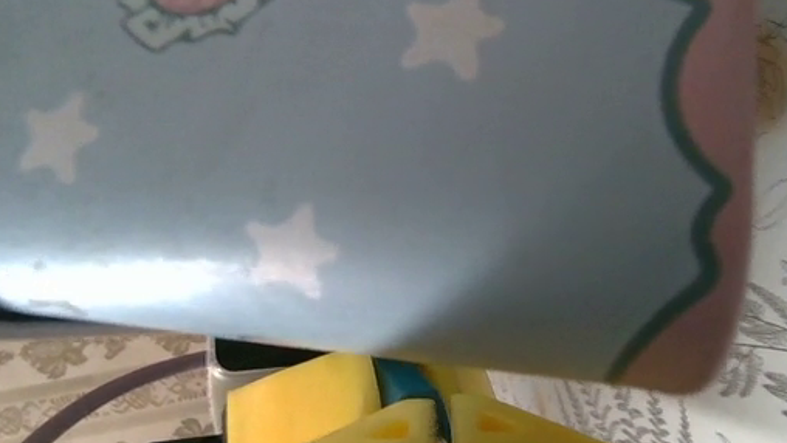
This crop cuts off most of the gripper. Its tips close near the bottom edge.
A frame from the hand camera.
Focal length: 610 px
> Determine the left-right offset of the padlock at (398,380) from the fingertips. Tell me briefly.
For the padlock at (398,380): 0.7 centimetres to the left.
> How much distance separates the camera from the padlock at (398,380)? Tell me briefly.
Depth: 10.2 centimetres.
